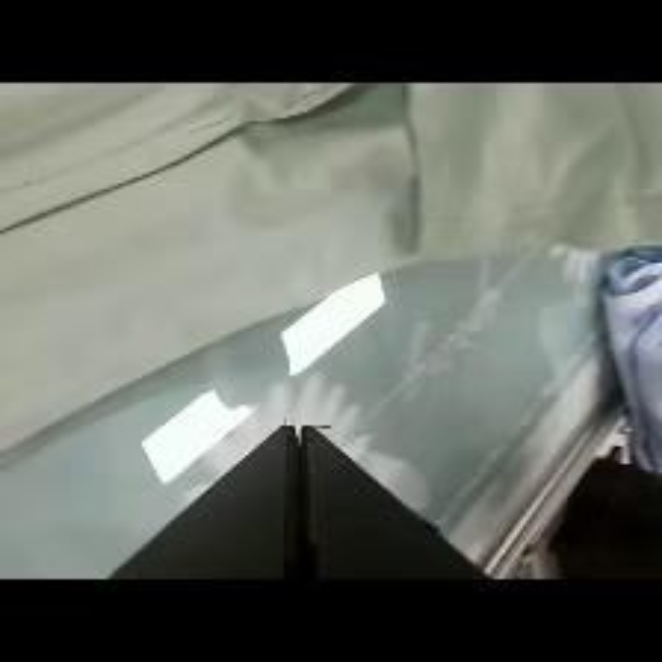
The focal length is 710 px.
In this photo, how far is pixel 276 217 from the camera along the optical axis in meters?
0.294

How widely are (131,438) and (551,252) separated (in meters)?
0.309

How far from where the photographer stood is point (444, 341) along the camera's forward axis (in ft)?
1.307

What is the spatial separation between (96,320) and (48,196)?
45mm

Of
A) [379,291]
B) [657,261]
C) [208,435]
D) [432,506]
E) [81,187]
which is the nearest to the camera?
[81,187]

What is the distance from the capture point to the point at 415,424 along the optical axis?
39.4 centimetres

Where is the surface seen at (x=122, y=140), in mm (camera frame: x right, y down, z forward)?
(-63, -69, 241)

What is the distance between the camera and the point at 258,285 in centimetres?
29.3

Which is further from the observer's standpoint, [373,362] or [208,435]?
[373,362]

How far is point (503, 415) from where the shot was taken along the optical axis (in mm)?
461

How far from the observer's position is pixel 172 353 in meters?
0.271

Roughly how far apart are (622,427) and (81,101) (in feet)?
1.640

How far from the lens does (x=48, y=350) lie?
237mm

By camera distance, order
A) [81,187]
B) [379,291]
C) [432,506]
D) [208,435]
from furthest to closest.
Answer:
1. [432,506]
2. [379,291]
3. [208,435]
4. [81,187]

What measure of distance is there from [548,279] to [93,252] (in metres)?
0.320

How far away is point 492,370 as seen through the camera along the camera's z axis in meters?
0.439

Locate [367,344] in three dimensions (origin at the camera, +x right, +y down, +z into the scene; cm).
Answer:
(2.9, 0.1, 35.3)

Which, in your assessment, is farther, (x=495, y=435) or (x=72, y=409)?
(x=495, y=435)

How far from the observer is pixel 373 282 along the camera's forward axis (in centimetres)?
34.6

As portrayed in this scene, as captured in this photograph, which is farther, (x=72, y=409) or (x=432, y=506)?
(x=432, y=506)

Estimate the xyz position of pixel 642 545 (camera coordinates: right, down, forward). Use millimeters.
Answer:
(229, 139, 487)

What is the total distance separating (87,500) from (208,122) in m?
0.146

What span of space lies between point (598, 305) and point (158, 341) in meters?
0.375
